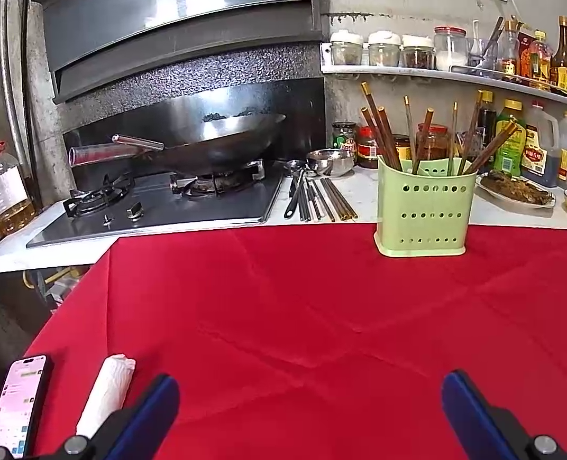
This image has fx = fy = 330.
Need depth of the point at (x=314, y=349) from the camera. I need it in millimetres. ~319 millimetres
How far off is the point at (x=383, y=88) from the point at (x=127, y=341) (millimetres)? ~871 millimetres
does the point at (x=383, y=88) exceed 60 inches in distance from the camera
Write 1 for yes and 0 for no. 0
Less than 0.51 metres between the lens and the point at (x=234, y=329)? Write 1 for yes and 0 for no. 1
